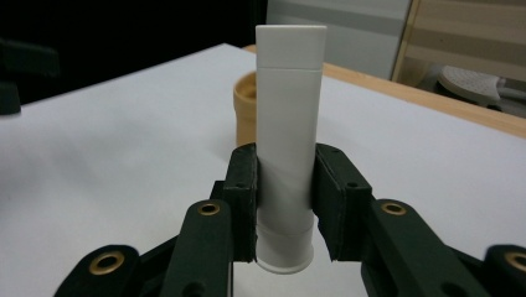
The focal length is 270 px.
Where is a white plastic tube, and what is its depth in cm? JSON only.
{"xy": [290, 45], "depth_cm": 7.4}
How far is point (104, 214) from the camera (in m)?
0.236
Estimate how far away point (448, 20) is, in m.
1.132
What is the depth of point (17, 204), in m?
0.247
